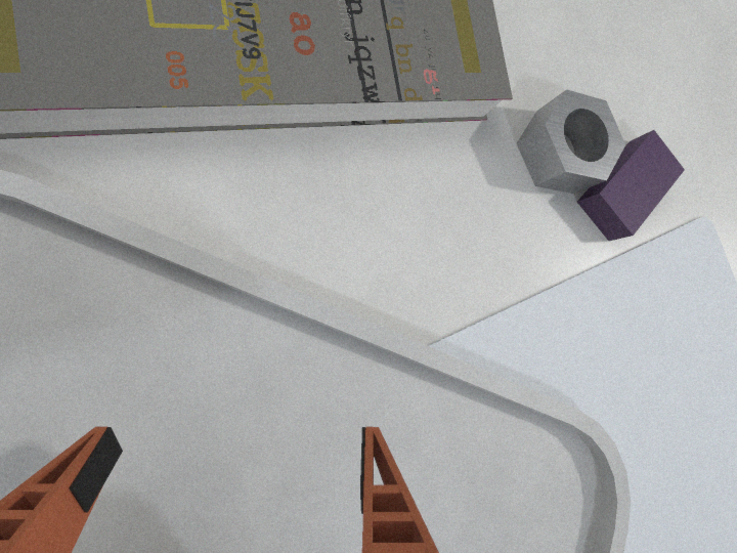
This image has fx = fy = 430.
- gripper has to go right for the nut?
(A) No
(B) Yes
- B
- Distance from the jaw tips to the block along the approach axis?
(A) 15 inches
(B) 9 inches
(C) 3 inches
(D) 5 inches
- D
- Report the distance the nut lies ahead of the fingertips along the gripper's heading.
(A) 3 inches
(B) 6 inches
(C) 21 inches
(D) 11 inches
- B
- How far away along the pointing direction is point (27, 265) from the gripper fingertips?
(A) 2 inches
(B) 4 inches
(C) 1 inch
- A
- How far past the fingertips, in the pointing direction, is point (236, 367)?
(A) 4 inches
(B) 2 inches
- B
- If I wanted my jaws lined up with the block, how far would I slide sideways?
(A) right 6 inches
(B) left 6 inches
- A
